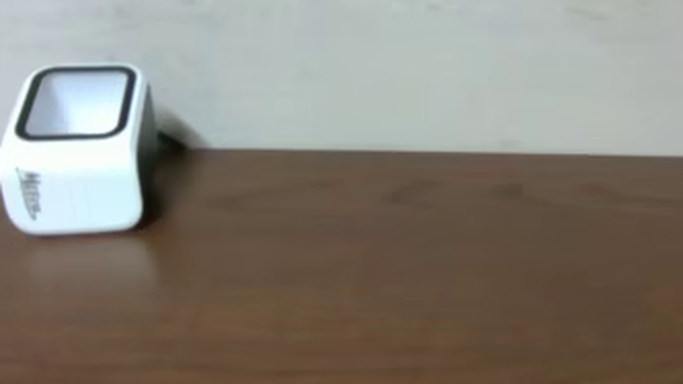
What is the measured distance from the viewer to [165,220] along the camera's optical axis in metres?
0.52

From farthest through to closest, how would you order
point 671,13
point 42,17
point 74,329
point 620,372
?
point 42,17 > point 671,13 > point 74,329 > point 620,372

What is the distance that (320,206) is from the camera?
527 mm

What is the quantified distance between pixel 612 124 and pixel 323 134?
26.3cm

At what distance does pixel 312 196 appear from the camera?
546mm

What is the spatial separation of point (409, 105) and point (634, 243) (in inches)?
9.27

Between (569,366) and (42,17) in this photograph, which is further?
(42,17)

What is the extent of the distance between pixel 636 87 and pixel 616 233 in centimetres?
16.7

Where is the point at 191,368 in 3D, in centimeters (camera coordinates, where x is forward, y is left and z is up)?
(36.5, 7.8, -9.5)

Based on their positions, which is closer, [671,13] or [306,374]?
[306,374]

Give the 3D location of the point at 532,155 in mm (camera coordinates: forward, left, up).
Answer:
(605, -177, 35)

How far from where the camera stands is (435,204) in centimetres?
52.3

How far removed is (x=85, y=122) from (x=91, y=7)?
125 mm

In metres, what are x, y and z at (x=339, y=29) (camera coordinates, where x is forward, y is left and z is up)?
(0.577, -0.001, 0.134)

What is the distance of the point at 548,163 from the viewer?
0.58 m

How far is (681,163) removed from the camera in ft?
1.89

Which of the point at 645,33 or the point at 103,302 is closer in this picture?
the point at 103,302

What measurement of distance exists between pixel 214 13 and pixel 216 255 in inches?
8.69

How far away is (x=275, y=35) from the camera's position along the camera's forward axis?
586 millimetres

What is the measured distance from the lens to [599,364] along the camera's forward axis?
0.34 meters

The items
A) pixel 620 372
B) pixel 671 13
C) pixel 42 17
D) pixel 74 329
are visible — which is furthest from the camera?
pixel 42 17

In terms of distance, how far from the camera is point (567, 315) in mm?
386

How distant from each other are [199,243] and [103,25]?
22.6 centimetres
